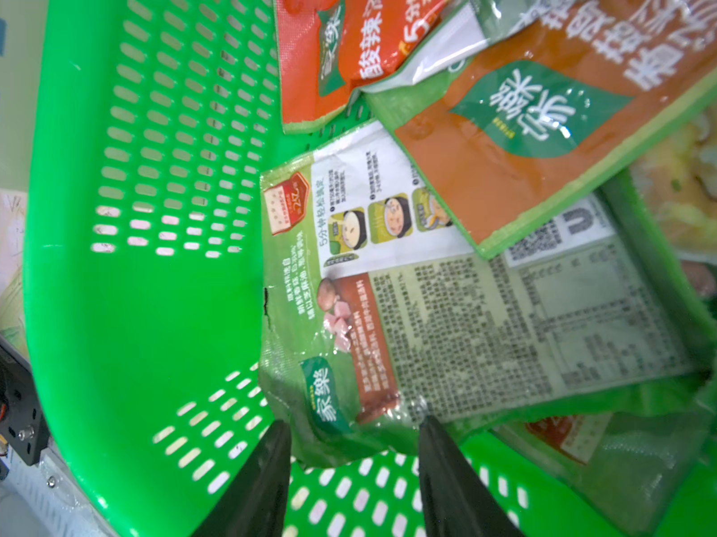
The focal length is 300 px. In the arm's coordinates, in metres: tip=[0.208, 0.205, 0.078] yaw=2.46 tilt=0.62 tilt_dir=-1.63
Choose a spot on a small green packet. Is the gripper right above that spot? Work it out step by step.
Small green packet: at (406, 329)
Spot straight below the gripper: (367, 414)
Offset right in the picture: about 0.014 m
Offset up in the picture: about 0.029 m
Picture right, in the arm's axes = (cos(yaw), sin(yaw)) = (cos(2.46), sin(2.46)) = (-0.777, 0.630)
Picture up, in the arm's axes = (-sin(yaw), cos(yaw)) = (-0.630, -0.777)
Move = offset right * picture right + offset up * picture up = 0.014 * (-0.777, 0.630) + 0.029 * (-0.630, -0.777) = (-0.029, -0.014) m
Target = tip + move = (0.208, 0.205) + (-0.029, -0.014) = (0.179, 0.191) m
Length of the move = sqrt((-0.029)^2 + (-0.014)^2) = 0.032 m
Lined up (within 0.02 m)? 0.032 >= 0.02, so no
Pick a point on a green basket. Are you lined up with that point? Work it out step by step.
Green basket: at (158, 137)
Spot straight below the gripper: (367, 414)
Offset right in the picture: about -0.086 m
Offset up in the picture: about 0.100 m
Picture right, in the arm's axes = (cos(yaw), sin(yaw)) = (cos(2.46), sin(2.46)) = (-0.777, 0.630)
Picture up, in the arm's axes = (-sin(yaw), cos(yaw)) = (-0.630, -0.777)
Move = offset right * picture right + offset up * picture up = -0.086 * (-0.777, 0.630) + 0.100 * (-0.630, -0.777) = (0.004, -0.132) m
Target = tip + move = (0.208, 0.205) + (0.004, -0.132) = (0.212, 0.073) m
Length of the move = sqrt(0.004^2 + (-0.132)^2) = 0.132 m
Lined up (within 0.02 m)? 0.132 >= 0.02, so no
